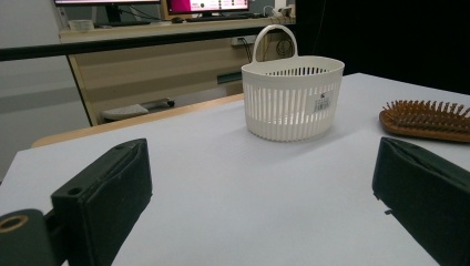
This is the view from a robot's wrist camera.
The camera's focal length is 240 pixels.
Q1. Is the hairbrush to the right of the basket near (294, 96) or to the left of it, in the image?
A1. right

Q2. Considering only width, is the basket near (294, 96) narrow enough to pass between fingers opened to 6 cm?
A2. No

